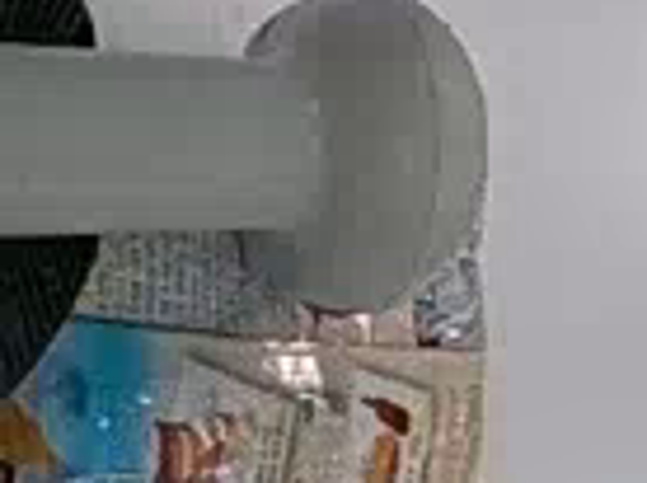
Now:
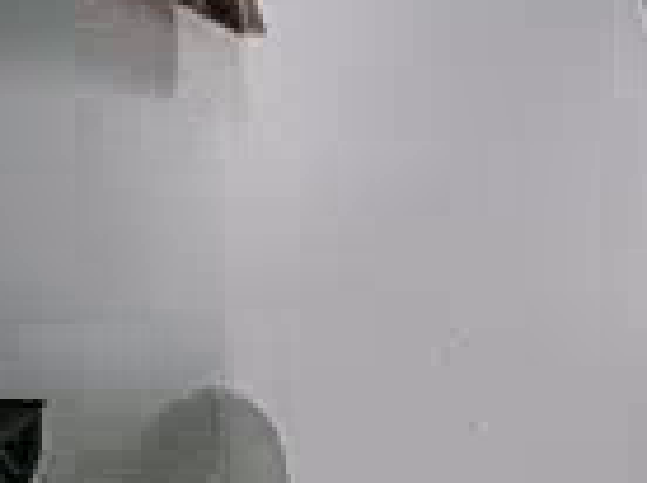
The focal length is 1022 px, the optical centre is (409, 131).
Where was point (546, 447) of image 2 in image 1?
out of view
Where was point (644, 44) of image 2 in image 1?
out of view
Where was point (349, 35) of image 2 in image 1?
out of view
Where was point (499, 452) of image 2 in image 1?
out of view
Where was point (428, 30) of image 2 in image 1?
out of view
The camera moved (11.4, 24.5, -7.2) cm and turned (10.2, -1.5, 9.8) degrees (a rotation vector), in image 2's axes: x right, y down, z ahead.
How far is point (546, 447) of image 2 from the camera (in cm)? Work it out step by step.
In image 1: out of view, so can't triangulate
Depth ≈ 39.7 cm
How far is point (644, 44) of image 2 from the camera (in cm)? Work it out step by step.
In image 1: out of view, so can't triangulate
Depth ≈ 59.5 cm
